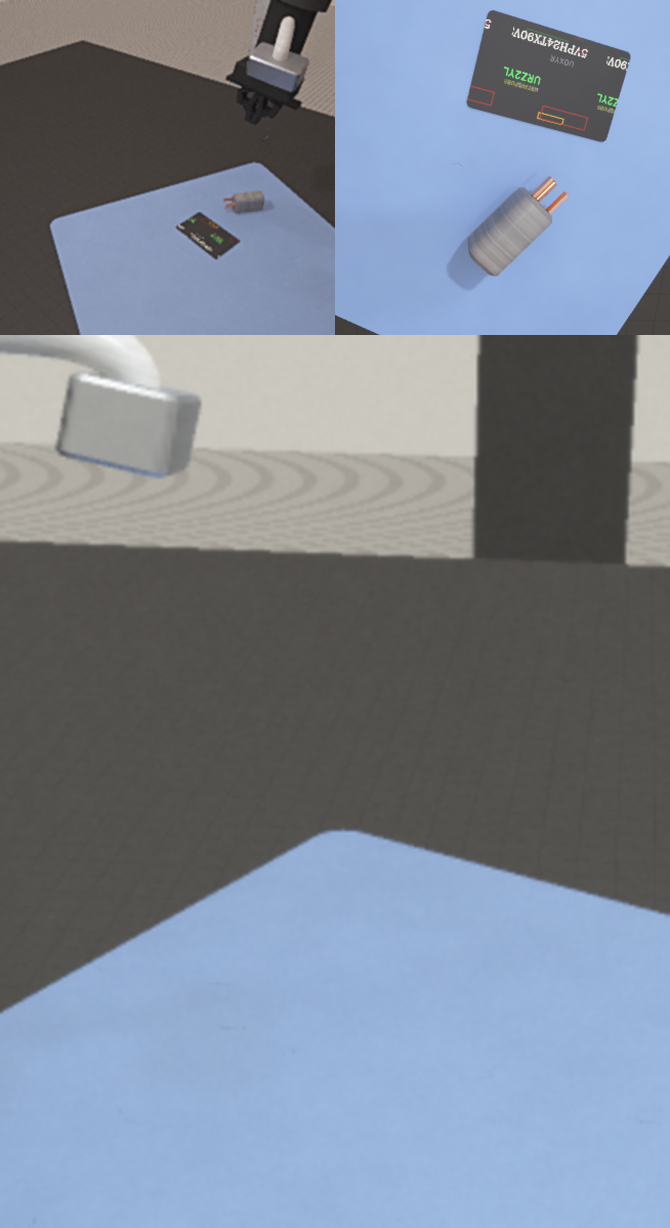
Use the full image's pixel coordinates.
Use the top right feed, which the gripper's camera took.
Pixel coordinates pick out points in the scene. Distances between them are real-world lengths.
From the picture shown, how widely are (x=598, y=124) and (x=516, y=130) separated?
0.049m

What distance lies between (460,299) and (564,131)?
12.1cm

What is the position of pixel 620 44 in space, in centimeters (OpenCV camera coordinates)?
(6.8, -7.1, 26.1)

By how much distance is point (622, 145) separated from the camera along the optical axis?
271 millimetres

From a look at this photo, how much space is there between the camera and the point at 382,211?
0.856 ft

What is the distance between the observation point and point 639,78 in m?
0.266

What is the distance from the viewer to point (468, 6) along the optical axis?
0.248 meters

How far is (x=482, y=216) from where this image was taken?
269mm

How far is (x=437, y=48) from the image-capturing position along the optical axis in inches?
9.83

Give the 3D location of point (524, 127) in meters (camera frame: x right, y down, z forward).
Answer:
(0.013, -0.023, 0.263)

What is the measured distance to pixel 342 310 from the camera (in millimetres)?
268

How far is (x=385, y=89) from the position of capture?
0.250 m

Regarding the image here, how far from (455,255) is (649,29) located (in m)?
0.176
